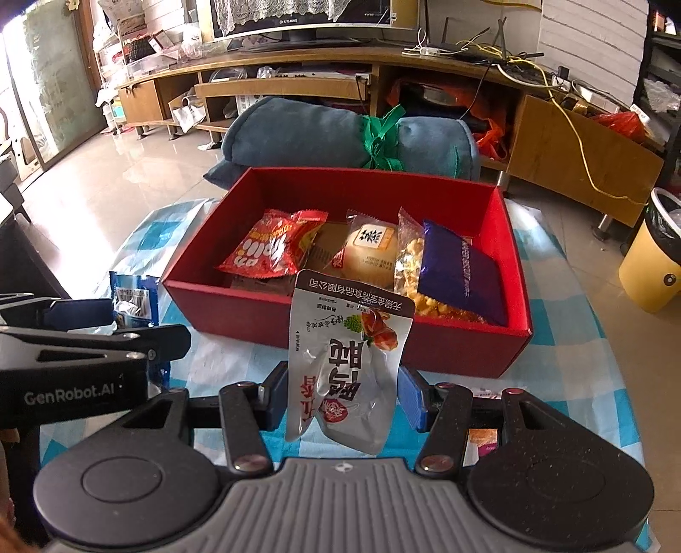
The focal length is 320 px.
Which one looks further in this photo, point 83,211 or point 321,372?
point 83,211

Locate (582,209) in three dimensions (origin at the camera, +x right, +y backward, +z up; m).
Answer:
(0.819, -0.828, 0.295)

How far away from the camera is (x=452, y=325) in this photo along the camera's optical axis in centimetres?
18.8

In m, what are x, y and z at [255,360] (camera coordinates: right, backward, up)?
(-0.074, -0.256, -0.054)

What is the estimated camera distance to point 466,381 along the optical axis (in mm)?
232

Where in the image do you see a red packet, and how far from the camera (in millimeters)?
[273,249], 278 millimeters

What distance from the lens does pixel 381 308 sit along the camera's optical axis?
0.484 feet

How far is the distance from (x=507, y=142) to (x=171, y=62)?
138.1cm

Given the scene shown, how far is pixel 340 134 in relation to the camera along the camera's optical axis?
1.266 ft

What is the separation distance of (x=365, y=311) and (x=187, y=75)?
5.301 feet

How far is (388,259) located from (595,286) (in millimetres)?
731

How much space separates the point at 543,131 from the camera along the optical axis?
0.577 meters

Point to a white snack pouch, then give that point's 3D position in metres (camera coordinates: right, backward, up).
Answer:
(349, 366), at (0.003, -0.134, -0.030)

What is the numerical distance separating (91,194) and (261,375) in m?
1.495

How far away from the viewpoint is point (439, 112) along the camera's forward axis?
74.8 centimetres

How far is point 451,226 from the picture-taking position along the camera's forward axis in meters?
0.331

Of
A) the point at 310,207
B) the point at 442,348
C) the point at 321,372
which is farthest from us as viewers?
the point at 310,207

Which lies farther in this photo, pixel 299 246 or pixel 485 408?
pixel 299 246

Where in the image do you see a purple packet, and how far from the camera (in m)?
[462,275], 0.225 m

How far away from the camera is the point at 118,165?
122.0 cm
